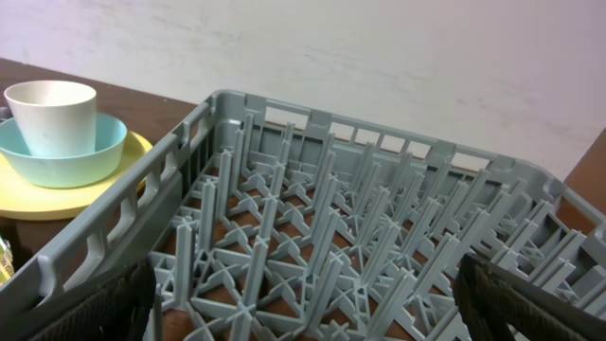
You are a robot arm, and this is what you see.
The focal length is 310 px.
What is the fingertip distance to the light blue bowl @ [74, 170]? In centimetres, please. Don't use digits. Thirty-one centimetres.
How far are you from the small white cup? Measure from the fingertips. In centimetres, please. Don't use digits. Thirty-four centimetres.
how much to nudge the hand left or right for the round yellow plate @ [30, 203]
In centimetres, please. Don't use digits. Left twenty-seven centimetres.
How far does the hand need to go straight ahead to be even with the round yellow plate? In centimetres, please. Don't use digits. Eighteen centimetres.
